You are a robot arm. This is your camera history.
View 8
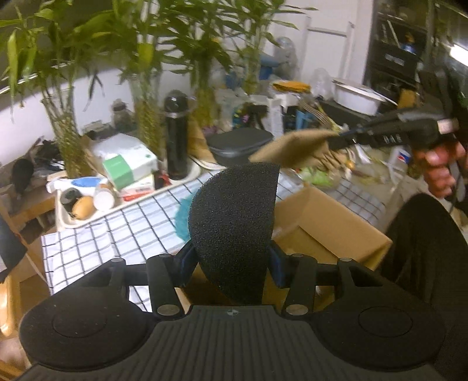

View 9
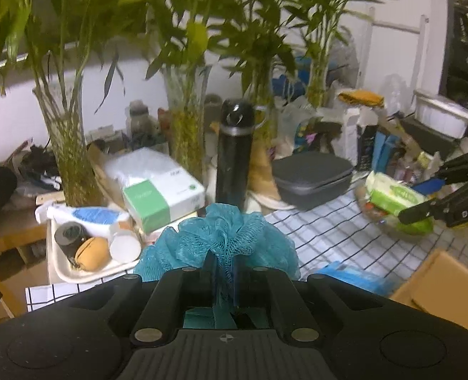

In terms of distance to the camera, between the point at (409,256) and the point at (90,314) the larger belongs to the point at (409,256).
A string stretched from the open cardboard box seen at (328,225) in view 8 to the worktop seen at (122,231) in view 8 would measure 42 cm.
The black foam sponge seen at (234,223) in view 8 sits 13 cm from the camera.
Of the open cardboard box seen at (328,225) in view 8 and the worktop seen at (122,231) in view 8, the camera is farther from the worktop.
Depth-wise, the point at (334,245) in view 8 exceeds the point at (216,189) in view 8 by 19 cm.
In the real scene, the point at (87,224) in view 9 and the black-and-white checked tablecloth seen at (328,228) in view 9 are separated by 49 cm, point to point.
